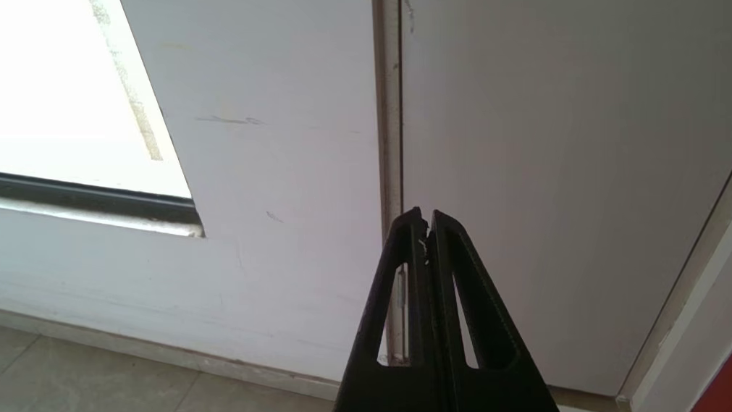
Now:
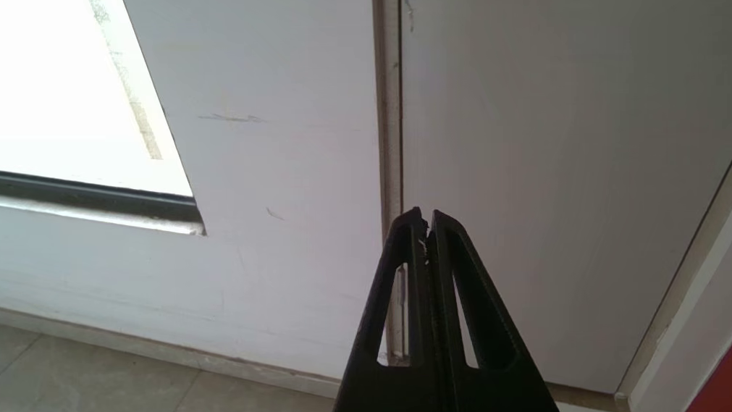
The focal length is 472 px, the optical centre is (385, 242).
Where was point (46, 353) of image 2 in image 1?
[45, 355]
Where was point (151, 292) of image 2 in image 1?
[150, 293]
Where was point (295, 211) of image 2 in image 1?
[295, 213]
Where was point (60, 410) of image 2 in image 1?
out of view
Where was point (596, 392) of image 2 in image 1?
[598, 395]
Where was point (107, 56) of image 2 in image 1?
[105, 56]
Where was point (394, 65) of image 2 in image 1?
[394, 66]
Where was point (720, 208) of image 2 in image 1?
[724, 211]
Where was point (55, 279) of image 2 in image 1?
[53, 281]
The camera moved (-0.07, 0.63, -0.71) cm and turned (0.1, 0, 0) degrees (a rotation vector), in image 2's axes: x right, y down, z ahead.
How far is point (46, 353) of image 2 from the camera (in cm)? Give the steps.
In image 1: (45, 355)
Lens distortion: small
Corrected for the turn = (45, 355) rotated by (-0.1, 0, 0) degrees = (45, 356)
Parallax in y = 356 - 353 = 3 px, too small to triangulate
Estimated depth: about 146.5 cm
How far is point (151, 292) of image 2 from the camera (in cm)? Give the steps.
In image 1: (150, 293)
Lens distortion: small
Corrected for the turn = (150, 293) rotated by (-0.1, 0, 0) degrees = (150, 294)
Parallax in y = 294 - 292 = 2 px, too small to triangulate
Estimated depth: about 122.7 cm
